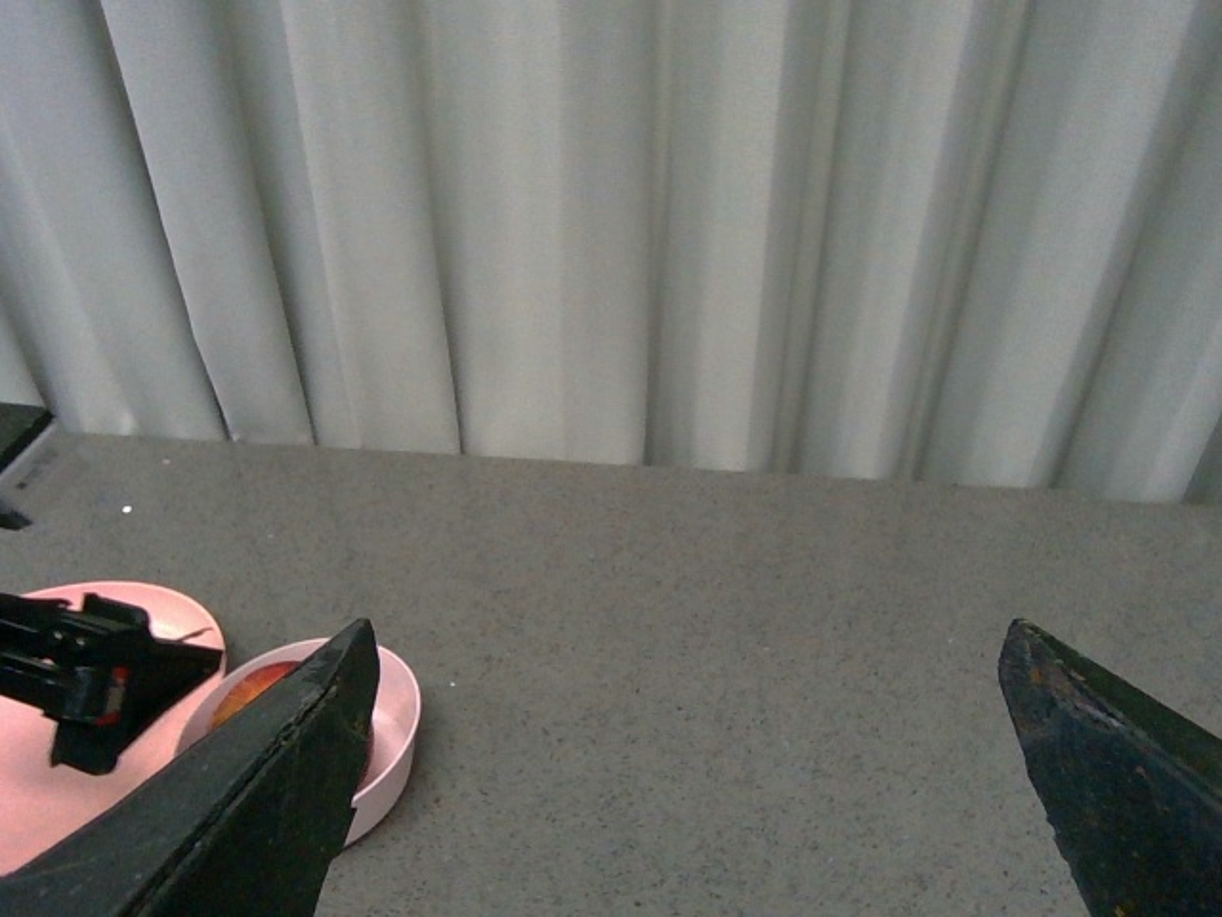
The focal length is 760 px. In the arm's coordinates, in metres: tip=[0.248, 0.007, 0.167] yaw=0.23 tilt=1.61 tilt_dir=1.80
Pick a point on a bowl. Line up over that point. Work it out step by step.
Bowl: pixel (396, 707)
Going straight down, the gripper lands: below the image
Offset right in the image ≈ -0.134 m
Offset up in the image ≈ 0.238 m
Image right, in the arm's axes = (cos(yaw), sin(yaw)) = (cos(0.23), sin(0.23)) = (0.974, 0.228)
Image up, in the arm's axes = (-sin(yaw), cos(yaw)) = (-0.228, 0.974)
Move = offset right × image right + offset up × image up = -0.134 × (0.974, 0.228) + 0.238 × (-0.228, 0.974) = (-0.185, 0.201) m
New position = tip + move = (0.248, 0.007) + (-0.185, 0.201) = (0.063, 0.208) m
Length of the move = √((-0.185)² + 0.201²) = 0.273 m
Lined up to begin with (within 0.02 m)? 0.273 ≥ 0.02, so no
